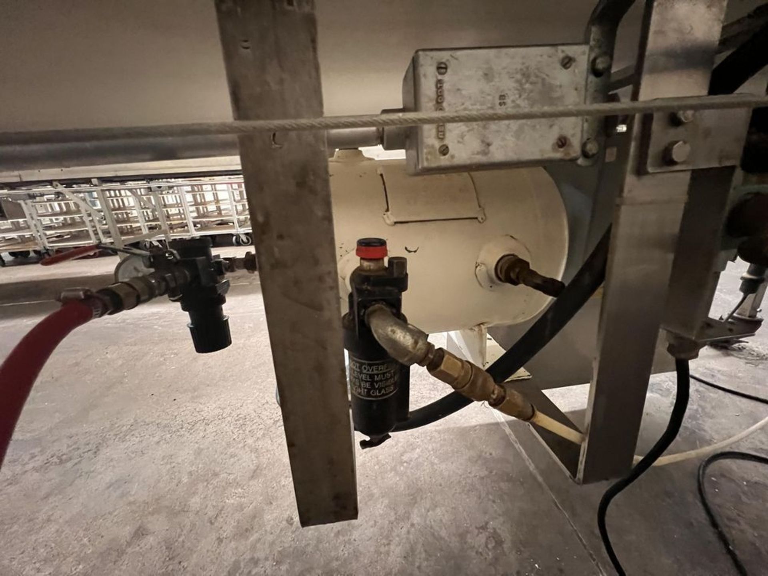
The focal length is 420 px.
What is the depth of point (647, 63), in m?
0.305
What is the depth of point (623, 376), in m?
0.380
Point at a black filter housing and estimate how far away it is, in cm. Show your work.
Location: (369, 355)
Edges: (374, 240), (377, 444)
Apparent size = sqrt((377 - 374)^2 + (444 - 240)^2) = 204 px
Actual size ≈ 20.0 cm
Depth = focal length * actual size / apparent size = 420 * 20.0 / 204 = 41.2 cm
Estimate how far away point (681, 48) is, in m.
0.305
